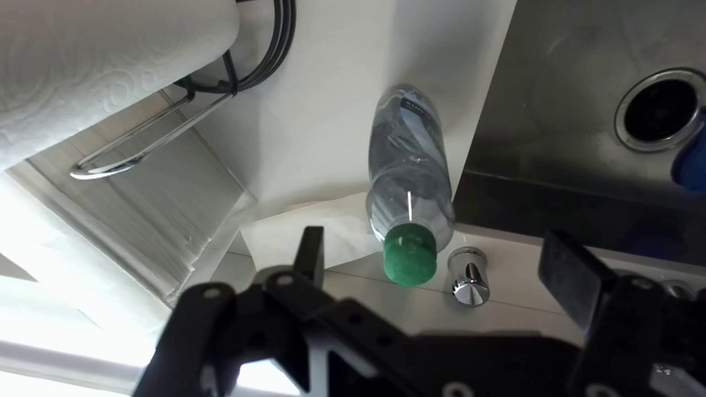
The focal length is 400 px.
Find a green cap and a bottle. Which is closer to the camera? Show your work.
Green cap: at (410, 241), depth ≈ 21.0 cm
Bottle: at (408, 202), depth ≈ 23.8 cm
Compare the depths: 21.0 < 23.8
Closer: green cap
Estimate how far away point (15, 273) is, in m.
0.451
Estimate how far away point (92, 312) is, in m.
0.339
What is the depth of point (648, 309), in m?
0.098
